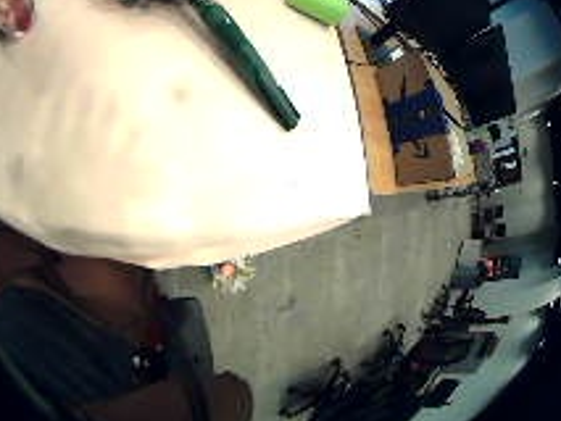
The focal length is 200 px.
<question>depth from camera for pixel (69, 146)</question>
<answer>13.5 centimeters</answer>
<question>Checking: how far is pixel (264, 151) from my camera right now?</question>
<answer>27.3 centimeters</answer>
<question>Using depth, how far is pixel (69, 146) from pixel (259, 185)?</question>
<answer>23.7 centimeters</answer>
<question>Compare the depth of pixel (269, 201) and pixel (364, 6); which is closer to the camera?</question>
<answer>pixel (269, 201)</answer>
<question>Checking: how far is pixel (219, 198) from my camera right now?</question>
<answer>24.4 centimeters</answer>
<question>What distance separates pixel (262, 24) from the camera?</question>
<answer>25.8 centimeters</answer>
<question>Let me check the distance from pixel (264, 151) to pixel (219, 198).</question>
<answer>9.1 centimeters</answer>
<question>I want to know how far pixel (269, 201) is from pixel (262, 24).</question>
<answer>30.9 centimeters</answer>
